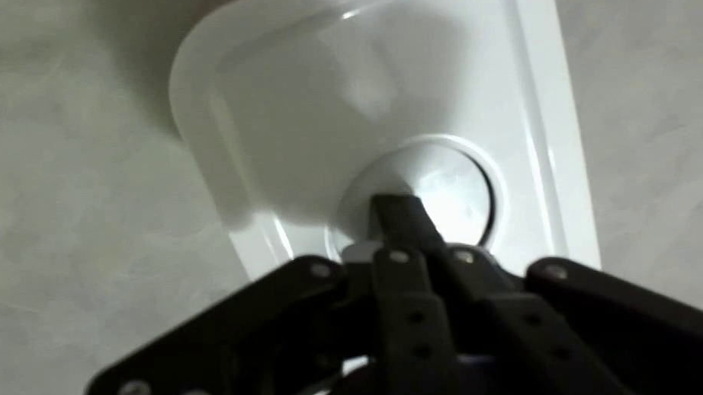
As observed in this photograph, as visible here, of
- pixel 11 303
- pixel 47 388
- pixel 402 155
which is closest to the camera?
pixel 402 155

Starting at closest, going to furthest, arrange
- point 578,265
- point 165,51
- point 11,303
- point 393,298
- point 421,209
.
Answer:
point 393,298 < point 578,265 < point 421,209 < point 165,51 < point 11,303

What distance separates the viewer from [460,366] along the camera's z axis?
91 mm

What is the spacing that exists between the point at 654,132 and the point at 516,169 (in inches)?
9.41

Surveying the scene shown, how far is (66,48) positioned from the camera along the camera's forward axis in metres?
0.276

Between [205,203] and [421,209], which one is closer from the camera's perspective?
[421,209]

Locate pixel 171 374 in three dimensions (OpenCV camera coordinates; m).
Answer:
(-0.029, 0.028, 0.088)

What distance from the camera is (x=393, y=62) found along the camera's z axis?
0.168 m

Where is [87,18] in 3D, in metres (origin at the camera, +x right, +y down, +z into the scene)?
(-0.135, -0.092, 0.273)

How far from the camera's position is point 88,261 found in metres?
0.329

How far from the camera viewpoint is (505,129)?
18.2 centimetres

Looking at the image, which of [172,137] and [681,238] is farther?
[681,238]

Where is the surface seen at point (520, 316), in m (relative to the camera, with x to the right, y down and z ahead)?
(0.029, 0.021, 0.102)

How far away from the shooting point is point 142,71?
289 mm

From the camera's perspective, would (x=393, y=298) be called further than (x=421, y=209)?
No

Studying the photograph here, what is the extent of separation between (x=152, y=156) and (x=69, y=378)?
167mm

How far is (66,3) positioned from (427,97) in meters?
0.203

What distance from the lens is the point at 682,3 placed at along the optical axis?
1.129 ft

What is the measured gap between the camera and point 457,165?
184mm

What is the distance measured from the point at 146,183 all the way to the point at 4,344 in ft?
0.468

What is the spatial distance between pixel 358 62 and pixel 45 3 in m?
0.193

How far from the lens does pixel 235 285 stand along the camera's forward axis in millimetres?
358

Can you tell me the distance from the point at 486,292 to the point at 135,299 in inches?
11.34
